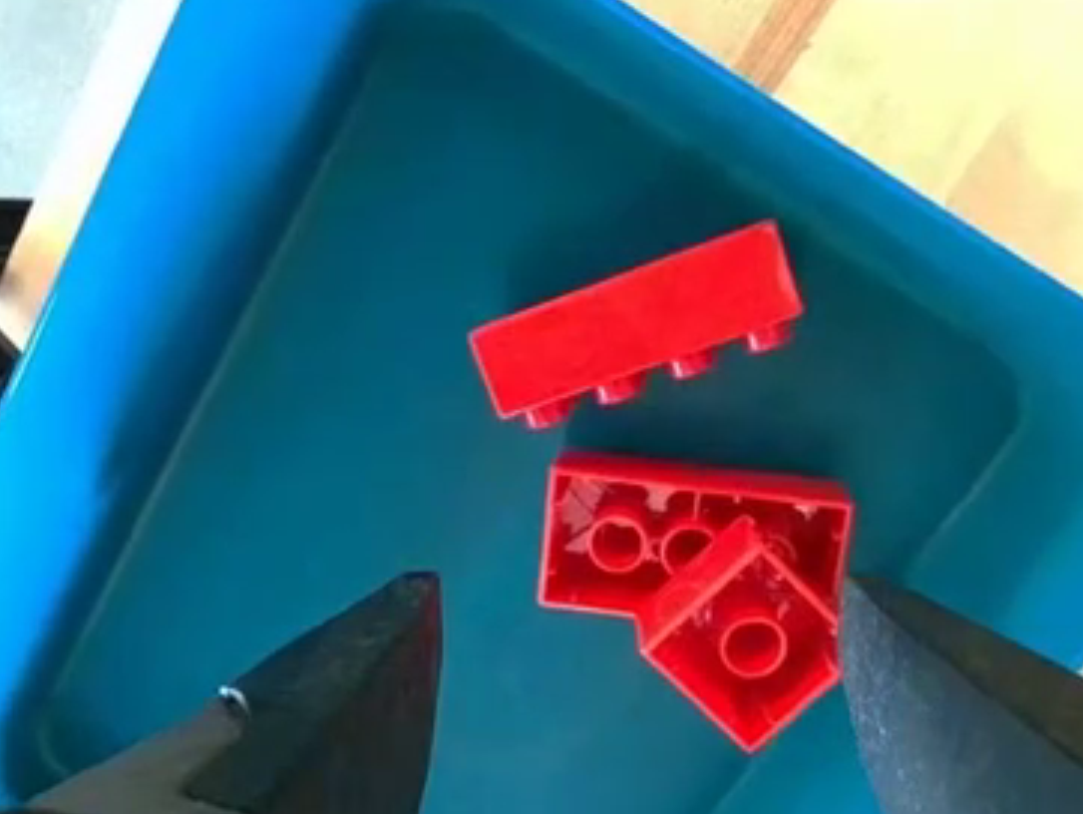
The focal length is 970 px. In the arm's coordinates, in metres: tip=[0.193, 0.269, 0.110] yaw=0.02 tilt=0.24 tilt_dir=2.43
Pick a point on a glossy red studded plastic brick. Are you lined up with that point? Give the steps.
Glossy red studded plastic brick: at (737, 620)
Going straight down, the gripper lands at: (707, 438)
Error right in the picture ≈ 0.008 m
Error up in the picture ≈ -0.028 m
Picture right, in the arm's axes = (cos(yaw), sin(yaw)) = (cos(0.02), sin(0.02)) = (1.000, 0.020)
Picture up, in the arm's axes = (-sin(yaw), cos(yaw)) = (-0.020, 1.000)
Move = error right × picture right + error up × picture up = 0.008 × (1.000, 0.020) + (-0.028) × (-0.020, 1.000) = (0.009, -0.028) m
Target = tip + move = (0.193, 0.269) + (0.009, -0.028) = (0.202, 0.241) m
Distance to move = √(0.009² + (-0.028)²) = 0.029 m
Lined up (within 0.02 m)? 0.029 ≥ 0.02, so no
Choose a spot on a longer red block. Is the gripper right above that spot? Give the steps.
Longer red block: at (653, 321)
Going straight down, the gripper lands at: (707, 438)
Error right in the picture ≈ -0.009 m
Error up in the picture ≈ 0.029 m
Picture right, in the arm's axes = (cos(yaw), sin(yaw)) = (cos(0.02), sin(0.02)) = (1.000, 0.020)
Picture up, in the arm's axes = (-sin(yaw), cos(yaw)) = (-0.020, 1.000)
Move = error right × picture right + error up × picture up = -0.009 × (1.000, 0.020) + 0.029 × (-0.020, 1.000) = (-0.010, 0.029) m
Target = tip + move = (0.193, 0.269) + (-0.010, 0.029) = (0.183, 0.298) m
Distance to move = √((-0.010)² + 0.029²) = 0.031 m
Lined up (within 0.02 m)? 0.031 ≥ 0.02, so no
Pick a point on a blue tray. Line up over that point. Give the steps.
Blue tray: at (426, 136)
Going straight down, the gripper lands at: (707, 438)
Error right in the picture ≈ -0.066 m
Error up in the picture ≈ 0.070 m
Picture right, in the arm's axes = (cos(yaw), sin(yaw)) = (cos(0.02), sin(0.02)) = (1.000, 0.020)
Picture up, in the arm's axes = (-sin(yaw), cos(yaw)) = (-0.020, 1.000)
Move = error right × picture right + error up × picture up = -0.066 × (1.000, 0.020) + 0.070 × (-0.020, 1.000) = (-0.067, 0.069) m
Target = tip + move = (0.193, 0.269) + (-0.067, 0.069) = (0.126, 0.338) m
Distance to move = √((-0.067)² + 0.069²) = 0.096 m
Already lined up (within 0.02 m)? 0.096 ≥ 0.02, so no
